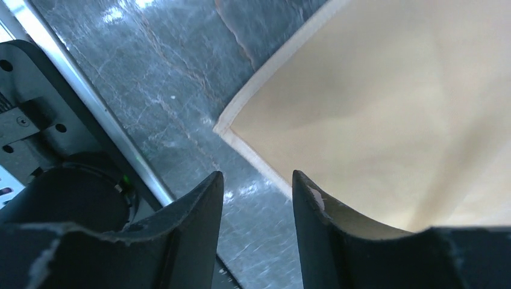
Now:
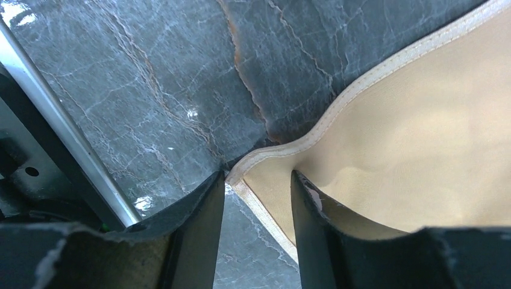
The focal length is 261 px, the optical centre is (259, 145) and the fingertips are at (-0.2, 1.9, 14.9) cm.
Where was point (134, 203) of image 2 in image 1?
[148, 157]
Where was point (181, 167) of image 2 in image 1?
[184, 114]
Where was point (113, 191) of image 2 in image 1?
[129, 145]
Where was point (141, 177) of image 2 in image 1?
[151, 129]
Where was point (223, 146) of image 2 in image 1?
[218, 89]
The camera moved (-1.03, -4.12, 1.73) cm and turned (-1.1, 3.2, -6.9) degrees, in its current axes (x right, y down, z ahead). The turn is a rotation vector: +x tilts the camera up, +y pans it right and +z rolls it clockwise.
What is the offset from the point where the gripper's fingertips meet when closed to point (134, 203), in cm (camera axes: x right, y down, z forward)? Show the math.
Match in image 1: (148, 157)
Lens distortion: small
Without the rotation = (148, 157) rotated by (1.1, -3.2, 6.9) degrees = (130, 138)
Parallax in y = 138 - 203 = -65 px
Pixels from centre = 138 - 145 = -7 px
Depth = (focal length × move down - pixels from centre × move ahead) / parallax = (261 × (-4.12) - (-7) × 1.73) / (-65) = (-1075.32 - (-12.11)) / (-65) = -1063.21 / (-65) = 16.4 cm
Right of the camera = (x - centre x) × depth / focal length = (134 - 259) × 16.4 / 261 = -7.9 cm
Down from the camera = (y - centre y) × depth / focal length = (203 - 145) × 16.4 / 261 = 3.6 cm
From the fingertips = (right, down, depth) - fingertips = (-7.9, 3.6, 16.4) - (-0.2, 1.9, 14.9) = (-7.7, 1.7, 1.5) cm
Would closing now pinch that exact spot? no
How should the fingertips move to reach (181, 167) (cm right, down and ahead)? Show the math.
Match in image 1: (184, 114)
Lens distortion: small
Without the rotation = (184, 114) rotated by (1.1, -3.2, 6.9) degrees = (172, 98)
Parallax in y = 98 - 167 = -69 px
Pixels from centre = 98 - 145 = -47 px
Depth = (focal length × move down - pixels from centre × move ahead) / parallax = (261 × (-4.12) - (-47) × 1.73) / (-69) = (-1075.32 - (-81.31)) / (-69) = -994.01 / (-69) = 14.4 cm
Right of the camera = (x - centre x) × depth / focal length = (181 - 259) × 14.4 / 261 = -4.3 cm
Down from the camera = (y - centre y) × depth / focal length = (167 - 145) × 14.4 / 261 = 1.2 cm
From the fingertips = (right, down, depth) - fingertips = (-4.3, 1.2, 14.4) - (-0.2, 1.9, 14.9) = (-4.1, -0.7, -0.5) cm
Would closing now pinch that exact spot? maybe
